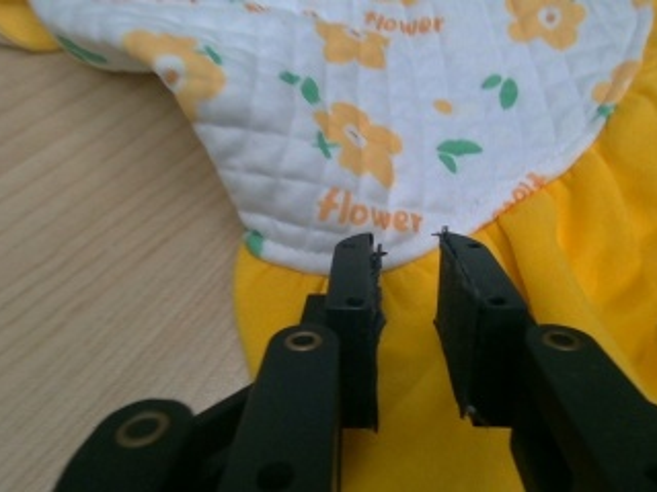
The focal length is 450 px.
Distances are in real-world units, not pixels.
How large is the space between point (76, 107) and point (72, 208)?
0.133ft

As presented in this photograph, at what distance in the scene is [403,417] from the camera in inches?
4.34

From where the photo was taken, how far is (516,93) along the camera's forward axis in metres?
0.148

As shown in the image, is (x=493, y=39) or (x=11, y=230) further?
(x=493, y=39)

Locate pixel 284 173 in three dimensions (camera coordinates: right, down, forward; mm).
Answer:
(-12, -20, 124)

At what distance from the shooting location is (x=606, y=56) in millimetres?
148

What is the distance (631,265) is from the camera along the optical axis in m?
0.129

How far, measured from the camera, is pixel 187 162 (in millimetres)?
148

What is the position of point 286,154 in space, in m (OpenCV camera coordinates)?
(-0.011, -0.025, 0.124)

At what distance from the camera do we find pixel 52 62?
6.55 inches

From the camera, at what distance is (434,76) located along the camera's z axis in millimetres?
152

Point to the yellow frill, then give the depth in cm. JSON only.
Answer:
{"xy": [584, 206], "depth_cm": 13.6}

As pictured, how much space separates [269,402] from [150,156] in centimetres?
11.4

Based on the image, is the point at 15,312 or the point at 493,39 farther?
the point at 493,39

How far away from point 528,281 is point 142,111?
136mm

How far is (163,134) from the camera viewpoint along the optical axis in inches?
6.01

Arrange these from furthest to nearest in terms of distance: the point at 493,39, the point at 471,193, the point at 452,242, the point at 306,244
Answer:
the point at 493,39
the point at 471,193
the point at 306,244
the point at 452,242

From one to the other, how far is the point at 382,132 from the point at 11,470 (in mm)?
130
